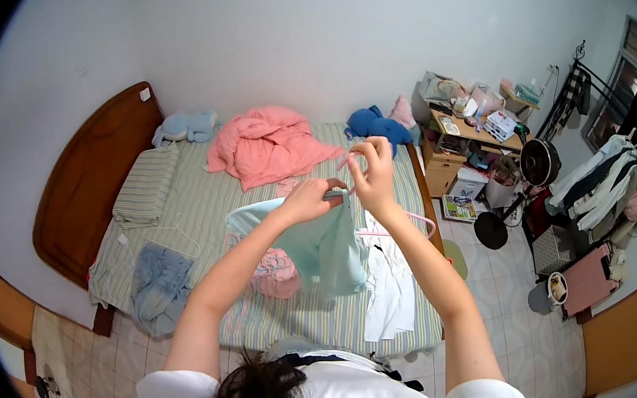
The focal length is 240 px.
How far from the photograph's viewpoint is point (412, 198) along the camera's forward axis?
139.1 cm

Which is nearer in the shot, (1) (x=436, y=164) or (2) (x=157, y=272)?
(2) (x=157, y=272)

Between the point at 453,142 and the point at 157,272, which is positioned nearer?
the point at 157,272

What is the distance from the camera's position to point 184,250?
1155mm

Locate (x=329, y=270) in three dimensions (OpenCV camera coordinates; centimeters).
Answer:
(2.7, 19.1, 63.0)

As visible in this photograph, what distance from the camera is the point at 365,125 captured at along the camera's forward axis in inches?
63.89

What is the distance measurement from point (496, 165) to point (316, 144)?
1.483m

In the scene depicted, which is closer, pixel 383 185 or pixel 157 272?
pixel 383 185

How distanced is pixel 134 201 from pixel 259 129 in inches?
40.38

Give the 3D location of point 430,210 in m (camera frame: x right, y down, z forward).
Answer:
(0.636, 0.064, 1.290)

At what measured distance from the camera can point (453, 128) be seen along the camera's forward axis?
1.233 m

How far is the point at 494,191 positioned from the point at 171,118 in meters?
2.638

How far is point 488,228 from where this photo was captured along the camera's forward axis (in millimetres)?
1635

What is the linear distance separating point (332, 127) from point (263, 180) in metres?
0.714

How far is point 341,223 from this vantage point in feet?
1.539

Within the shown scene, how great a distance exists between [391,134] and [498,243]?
1278 millimetres

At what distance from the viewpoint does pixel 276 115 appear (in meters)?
1.528

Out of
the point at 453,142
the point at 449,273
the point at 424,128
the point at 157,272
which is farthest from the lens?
the point at 424,128

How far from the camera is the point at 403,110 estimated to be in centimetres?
162.5

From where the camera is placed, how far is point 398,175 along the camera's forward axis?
151.6 centimetres

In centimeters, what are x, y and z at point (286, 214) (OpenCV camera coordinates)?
(-5.1, 2.5, 39.1)

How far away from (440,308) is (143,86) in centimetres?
219.3

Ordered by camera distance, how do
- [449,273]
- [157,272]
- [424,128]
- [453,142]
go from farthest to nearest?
1. [424,128]
2. [453,142]
3. [157,272]
4. [449,273]
